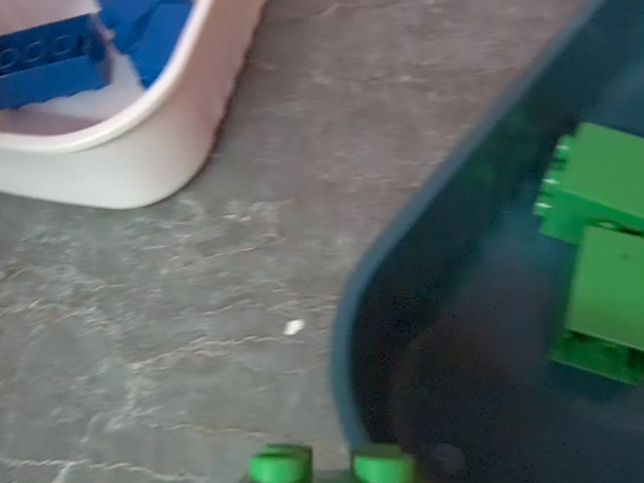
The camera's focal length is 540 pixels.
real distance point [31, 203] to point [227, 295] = 12.1 cm.
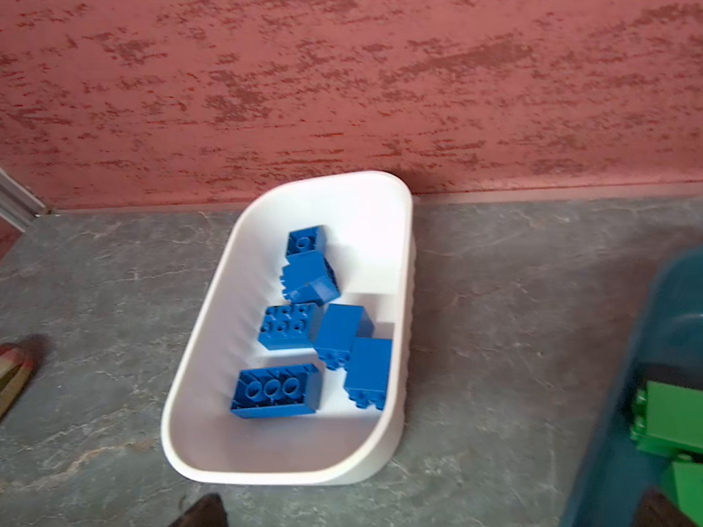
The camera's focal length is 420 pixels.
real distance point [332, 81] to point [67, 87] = 29.5 cm.
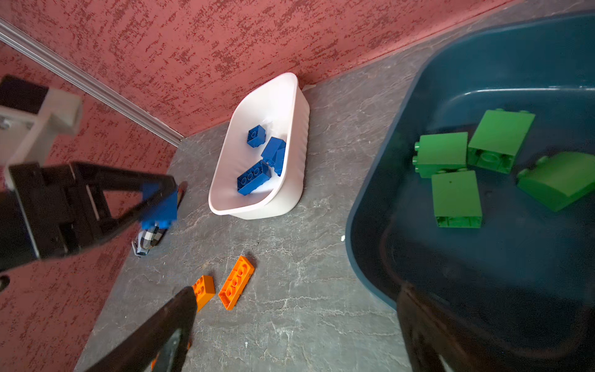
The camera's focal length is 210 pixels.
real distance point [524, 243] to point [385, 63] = 28.4 cm.
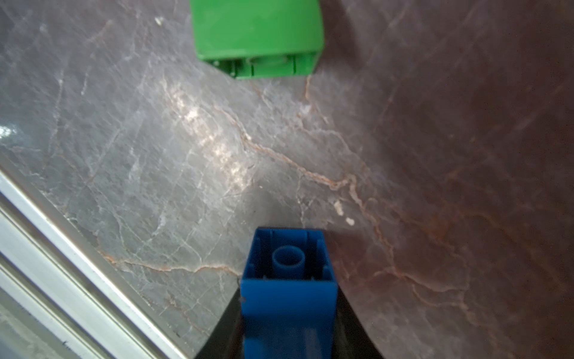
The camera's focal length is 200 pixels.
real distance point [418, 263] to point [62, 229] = 17.9 cm.
